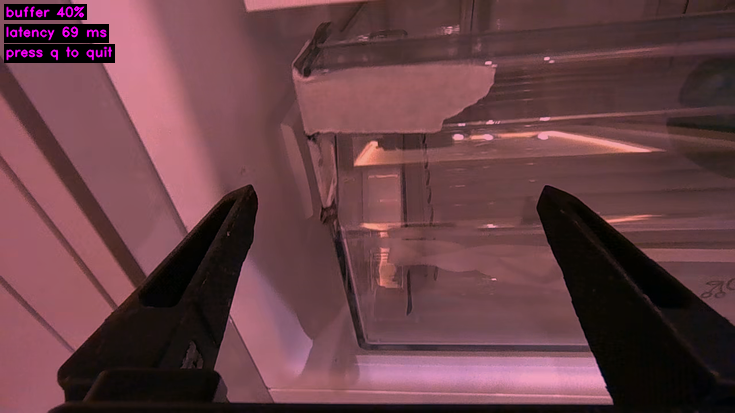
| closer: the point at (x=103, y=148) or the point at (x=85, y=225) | The point at (x=103, y=148) |
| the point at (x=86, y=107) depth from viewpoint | 5.2 inches |
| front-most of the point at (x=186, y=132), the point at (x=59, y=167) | The point at (x=186, y=132) |
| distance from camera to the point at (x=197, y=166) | 5.7 inches |
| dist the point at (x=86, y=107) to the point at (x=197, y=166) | 1.6 inches |
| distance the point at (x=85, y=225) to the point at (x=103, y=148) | 3.2 inches |
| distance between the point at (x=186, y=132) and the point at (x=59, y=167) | 3.4 inches |
